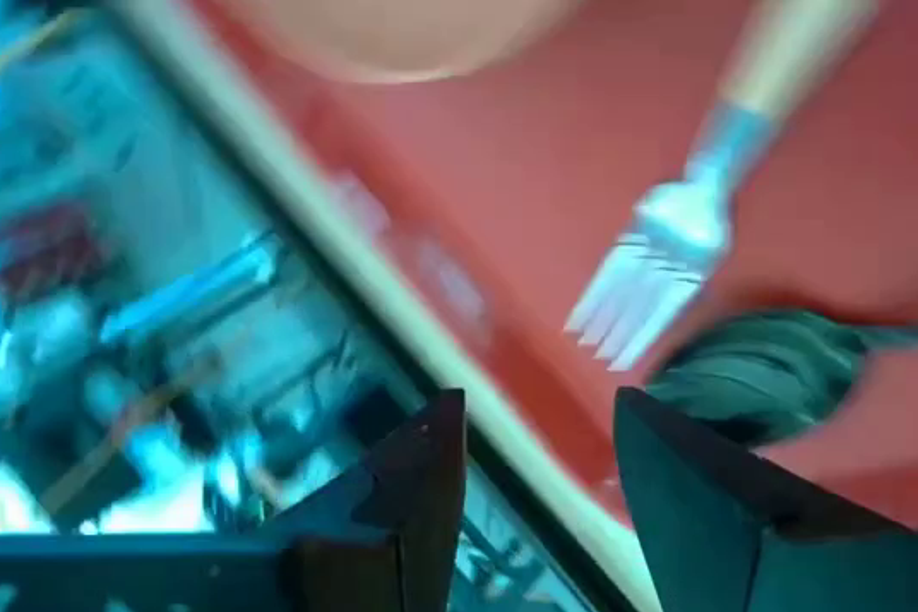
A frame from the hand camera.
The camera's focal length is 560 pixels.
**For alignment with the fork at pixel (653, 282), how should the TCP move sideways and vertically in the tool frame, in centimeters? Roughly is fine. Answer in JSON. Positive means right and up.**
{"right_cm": 4, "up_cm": 0}

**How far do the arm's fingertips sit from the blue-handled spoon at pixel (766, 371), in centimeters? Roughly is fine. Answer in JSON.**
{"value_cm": 8}

